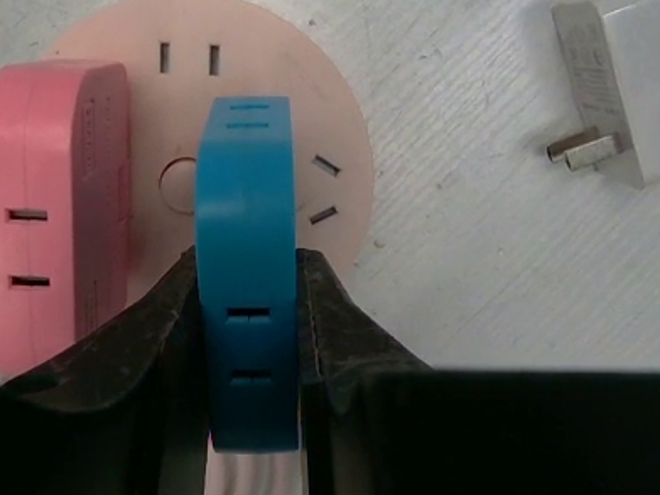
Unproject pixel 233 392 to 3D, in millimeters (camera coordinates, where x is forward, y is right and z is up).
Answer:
(107, -15, -23)

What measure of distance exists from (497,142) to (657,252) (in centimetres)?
6.7

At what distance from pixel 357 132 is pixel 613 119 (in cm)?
7.4

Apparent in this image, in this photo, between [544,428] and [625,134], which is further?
[625,134]

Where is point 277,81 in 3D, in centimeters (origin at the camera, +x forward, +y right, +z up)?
(16.8, -1.4, 4.3)

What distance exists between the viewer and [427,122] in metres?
0.20

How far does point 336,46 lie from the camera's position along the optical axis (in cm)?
19.4

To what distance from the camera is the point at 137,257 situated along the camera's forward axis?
7.00 inches

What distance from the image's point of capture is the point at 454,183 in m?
0.21

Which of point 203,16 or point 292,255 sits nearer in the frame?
point 292,255

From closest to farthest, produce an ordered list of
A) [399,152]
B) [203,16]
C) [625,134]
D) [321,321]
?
1. [321,321]
2. [203,16]
3. [625,134]
4. [399,152]

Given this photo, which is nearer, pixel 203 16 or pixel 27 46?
pixel 203 16

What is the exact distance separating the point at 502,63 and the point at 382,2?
4.1 centimetres

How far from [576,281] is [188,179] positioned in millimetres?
132

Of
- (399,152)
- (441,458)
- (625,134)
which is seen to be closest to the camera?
(441,458)

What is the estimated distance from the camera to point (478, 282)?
0.728 feet

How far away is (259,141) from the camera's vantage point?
11.2 centimetres

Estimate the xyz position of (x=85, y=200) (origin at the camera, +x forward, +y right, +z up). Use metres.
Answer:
(0.123, -0.047, 0.009)

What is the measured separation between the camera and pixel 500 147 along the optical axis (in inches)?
8.21

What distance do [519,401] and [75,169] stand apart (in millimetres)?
101

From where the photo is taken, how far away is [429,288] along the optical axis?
0.724 ft

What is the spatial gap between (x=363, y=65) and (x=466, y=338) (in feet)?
0.32

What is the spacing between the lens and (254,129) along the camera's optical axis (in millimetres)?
118
